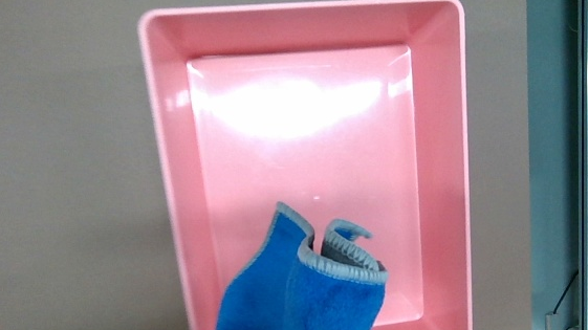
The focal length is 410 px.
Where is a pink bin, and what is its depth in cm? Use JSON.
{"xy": [324, 108], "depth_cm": 40.2}
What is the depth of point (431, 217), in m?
0.412
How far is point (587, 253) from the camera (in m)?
1.196
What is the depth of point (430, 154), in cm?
39.5
